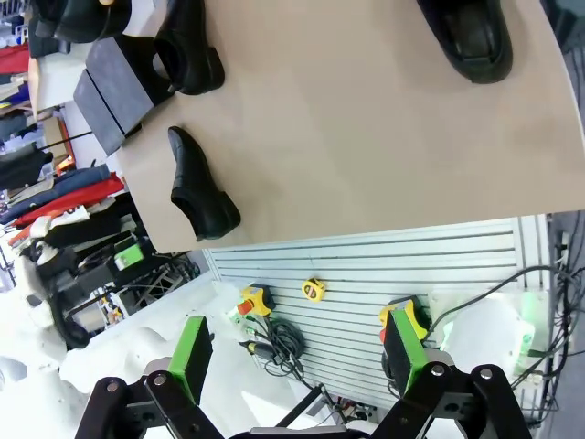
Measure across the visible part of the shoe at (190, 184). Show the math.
True size ≈ 9.6 cm
Edges: (171, 197), (210, 173)
Apparent size = √((210 - 171)² + (197 - 173)²) = 46 px
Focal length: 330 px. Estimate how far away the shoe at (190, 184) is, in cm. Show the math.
Depth = focal length × true size / apparent size = 330 × 9.6 / 46 = 68.9 cm
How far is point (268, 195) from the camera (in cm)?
60.8
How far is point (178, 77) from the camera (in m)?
0.502
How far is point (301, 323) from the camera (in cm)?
96.0
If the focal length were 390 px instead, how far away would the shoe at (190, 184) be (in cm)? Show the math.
Depth = focal length × true size / apparent size = 390 × 9.6 / 46 = 81.4 cm
